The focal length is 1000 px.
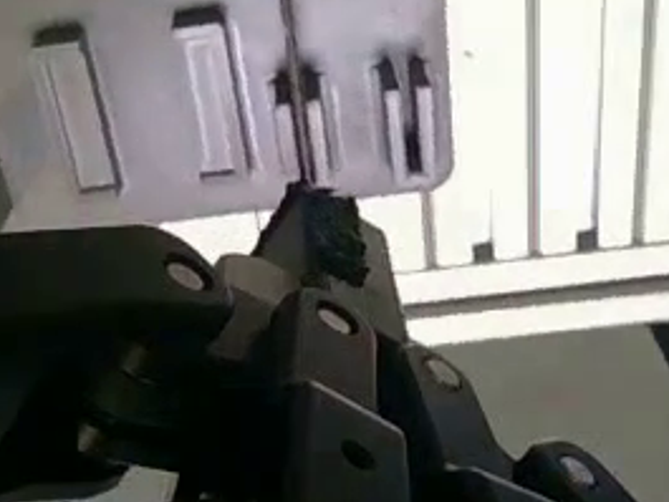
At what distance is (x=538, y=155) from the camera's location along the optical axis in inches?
14.54

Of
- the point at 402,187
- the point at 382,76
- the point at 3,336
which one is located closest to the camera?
the point at 3,336

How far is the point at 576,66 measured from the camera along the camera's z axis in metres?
0.35

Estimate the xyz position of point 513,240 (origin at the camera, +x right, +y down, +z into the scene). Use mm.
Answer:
(68, -4, 385)

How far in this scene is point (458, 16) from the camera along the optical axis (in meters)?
0.34

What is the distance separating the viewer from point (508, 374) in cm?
141.2

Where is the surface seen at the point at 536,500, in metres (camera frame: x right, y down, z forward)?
(0.020, 0.025, 0.099)

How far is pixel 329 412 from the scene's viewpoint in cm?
9.5

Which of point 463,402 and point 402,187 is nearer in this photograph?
point 463,402

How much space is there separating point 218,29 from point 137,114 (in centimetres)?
4.4

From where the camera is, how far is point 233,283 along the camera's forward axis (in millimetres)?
124

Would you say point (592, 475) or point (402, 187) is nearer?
point (592, 475)

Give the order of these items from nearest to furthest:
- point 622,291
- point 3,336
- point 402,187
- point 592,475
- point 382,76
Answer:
point 3,336 < point 592,475 < point 382,76 < point 402,187 < point 622,291

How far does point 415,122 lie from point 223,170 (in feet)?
0.23

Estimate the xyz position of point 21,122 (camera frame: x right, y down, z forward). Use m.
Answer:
(-0.109, -0.045, 0.345)

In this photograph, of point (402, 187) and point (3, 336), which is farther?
point (402, 187)

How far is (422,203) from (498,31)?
6.9 cm

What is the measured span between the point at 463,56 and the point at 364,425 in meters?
0.27

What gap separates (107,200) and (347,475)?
28.8 cm

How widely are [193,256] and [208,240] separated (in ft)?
0.87

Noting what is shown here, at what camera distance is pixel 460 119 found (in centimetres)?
36.1

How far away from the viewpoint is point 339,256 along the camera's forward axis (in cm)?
14.3

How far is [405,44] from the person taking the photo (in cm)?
33.7
